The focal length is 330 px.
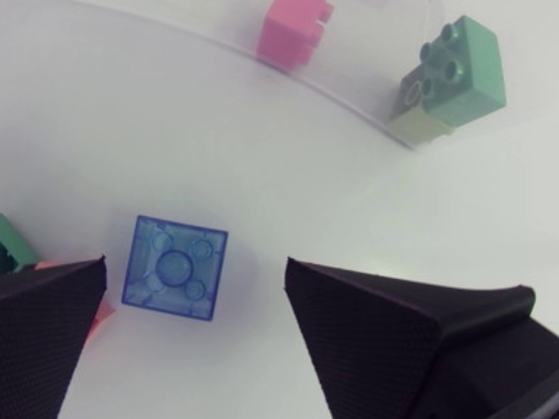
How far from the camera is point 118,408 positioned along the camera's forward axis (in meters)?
0.113

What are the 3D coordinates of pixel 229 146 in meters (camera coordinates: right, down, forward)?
(-0.021, -0.026, 0.137)

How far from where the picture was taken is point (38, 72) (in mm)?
120

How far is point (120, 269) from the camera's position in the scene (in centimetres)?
12.1

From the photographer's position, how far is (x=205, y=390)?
12.3cm

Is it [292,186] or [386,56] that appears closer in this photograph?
[292,186]

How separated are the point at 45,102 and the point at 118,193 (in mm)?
60

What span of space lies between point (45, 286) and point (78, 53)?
0.126 meters

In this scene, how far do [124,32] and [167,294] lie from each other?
12.5 cm

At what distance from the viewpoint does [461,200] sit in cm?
16.4

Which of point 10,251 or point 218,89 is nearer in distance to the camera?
point 10,251

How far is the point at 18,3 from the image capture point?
12.0 centimetres

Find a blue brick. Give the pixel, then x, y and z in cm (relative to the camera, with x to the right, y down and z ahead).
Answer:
(177,269), at (-3.4, 2.1, 10.7)

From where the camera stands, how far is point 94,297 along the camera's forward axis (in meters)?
0.091

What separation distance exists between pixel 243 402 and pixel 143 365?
0.148ft

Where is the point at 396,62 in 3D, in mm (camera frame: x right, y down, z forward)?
(69, -79, 165)

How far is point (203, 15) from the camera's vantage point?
5.64 inches

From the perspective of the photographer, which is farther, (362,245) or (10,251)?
(362,245)
